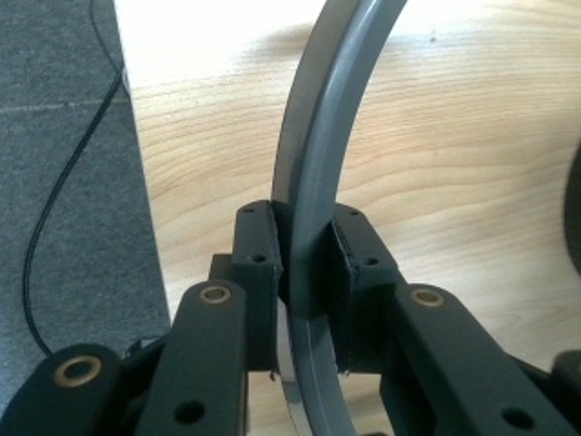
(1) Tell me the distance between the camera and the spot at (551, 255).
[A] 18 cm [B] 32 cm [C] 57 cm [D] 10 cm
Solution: B
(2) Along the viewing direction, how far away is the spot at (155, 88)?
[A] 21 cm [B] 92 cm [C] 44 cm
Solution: A
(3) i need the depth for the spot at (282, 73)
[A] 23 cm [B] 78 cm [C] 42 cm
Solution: A
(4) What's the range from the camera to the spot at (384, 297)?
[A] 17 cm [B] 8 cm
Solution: B
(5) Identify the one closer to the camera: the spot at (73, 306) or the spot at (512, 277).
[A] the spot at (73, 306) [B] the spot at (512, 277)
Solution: B
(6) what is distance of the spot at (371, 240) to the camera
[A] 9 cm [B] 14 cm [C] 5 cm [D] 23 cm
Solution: A
